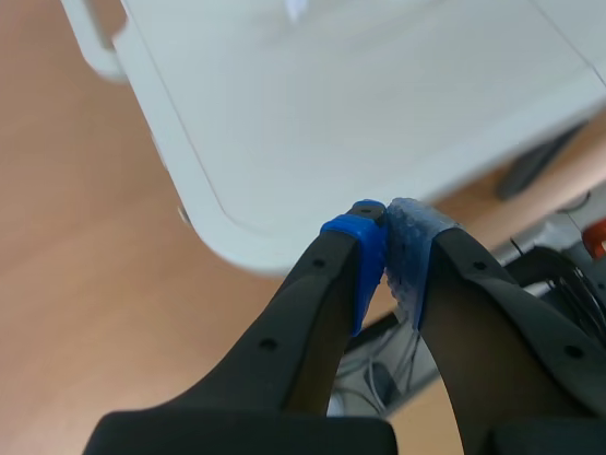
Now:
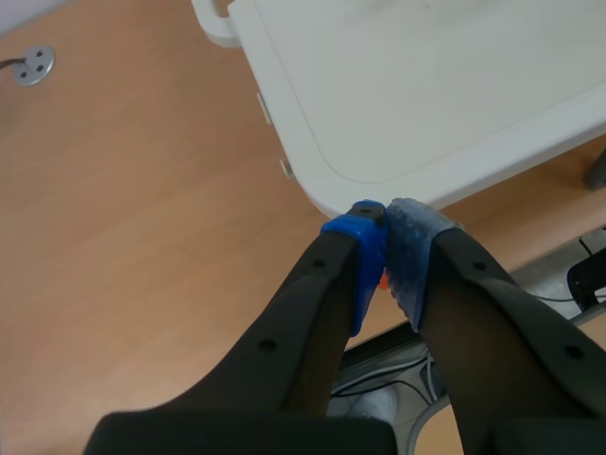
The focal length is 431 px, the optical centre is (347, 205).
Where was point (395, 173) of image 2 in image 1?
[295, 216]
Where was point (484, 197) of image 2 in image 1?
hidden
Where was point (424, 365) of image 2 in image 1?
[366, 368]
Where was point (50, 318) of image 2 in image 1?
out of view
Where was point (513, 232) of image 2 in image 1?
hidden
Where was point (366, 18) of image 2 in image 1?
[260, 50]
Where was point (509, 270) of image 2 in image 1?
hidden
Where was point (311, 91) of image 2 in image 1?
[205, 131]
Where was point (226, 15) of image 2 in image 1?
[111, 48]
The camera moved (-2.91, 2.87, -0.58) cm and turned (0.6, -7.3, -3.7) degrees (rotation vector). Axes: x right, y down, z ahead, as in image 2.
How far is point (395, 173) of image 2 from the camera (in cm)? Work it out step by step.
Same point in image 1: (295, 216)
Lens distortion: small
Without the rotation = (295, 216) rotated by (-0.6, 7.3, 3.7) degrees = (349, 219)
Disparity in x = 349 − 395 = -46 px
Pixels from centre = 349 − 347 = 2 px
Depth = (focal length × move right − pixels from centre × move ahead) / disparity = (431 × (-2.91) − 2 × (-0.58)) / (-46) = (-1254.21 − (-1.16)) / (-46) = -1253.05 / (-46) = 27.2 cm
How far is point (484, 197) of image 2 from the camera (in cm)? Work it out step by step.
Same point in image 1: hidden, so can't triangulate
Depth ≈ 47.7 cm
